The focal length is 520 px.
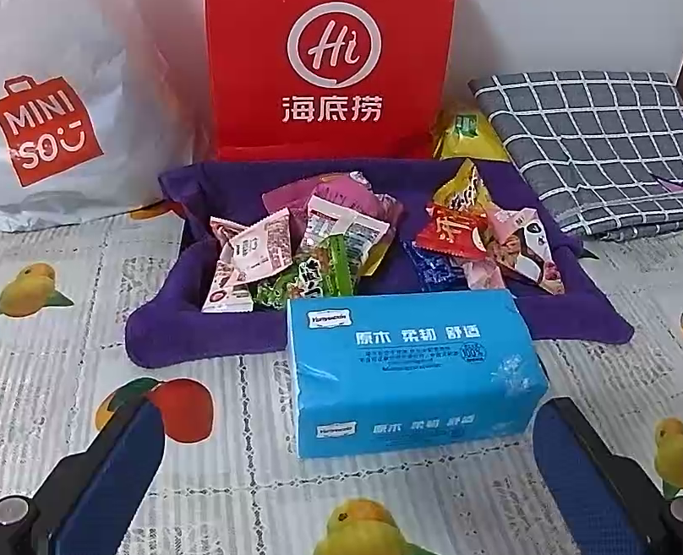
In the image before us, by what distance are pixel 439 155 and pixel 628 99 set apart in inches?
11.50

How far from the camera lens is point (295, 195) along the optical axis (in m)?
0.429

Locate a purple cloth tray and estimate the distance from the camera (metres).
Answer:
[188,326], 0.345 metres

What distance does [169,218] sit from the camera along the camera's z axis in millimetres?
484

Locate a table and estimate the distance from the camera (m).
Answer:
[222, 529], 0.272 m

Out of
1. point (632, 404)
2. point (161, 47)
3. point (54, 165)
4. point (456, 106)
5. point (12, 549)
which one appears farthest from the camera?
point (456, 106)

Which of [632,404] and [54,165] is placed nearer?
[632,404]

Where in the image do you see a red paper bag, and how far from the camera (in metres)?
(332, 39), 0.428 metres

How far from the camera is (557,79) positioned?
0.574m

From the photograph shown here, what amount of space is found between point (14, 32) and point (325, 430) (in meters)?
0.370

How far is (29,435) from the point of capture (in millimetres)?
300

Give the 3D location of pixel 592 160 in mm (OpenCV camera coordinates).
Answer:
(289, -133, 541)

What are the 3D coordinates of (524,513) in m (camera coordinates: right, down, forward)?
(0.113, 0.148, 0.287)

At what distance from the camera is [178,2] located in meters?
0.473

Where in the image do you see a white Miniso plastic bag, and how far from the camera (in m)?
[28, 73], 0.346 m

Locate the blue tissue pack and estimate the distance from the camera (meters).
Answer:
[412,368], 0.297 meters

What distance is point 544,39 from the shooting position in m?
0.577

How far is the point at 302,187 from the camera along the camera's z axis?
1.434 feet

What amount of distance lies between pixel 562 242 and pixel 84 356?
0.408m

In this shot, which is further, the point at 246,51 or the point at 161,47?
the point at 161,47

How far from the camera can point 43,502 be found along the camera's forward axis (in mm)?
72

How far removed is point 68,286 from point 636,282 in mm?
528
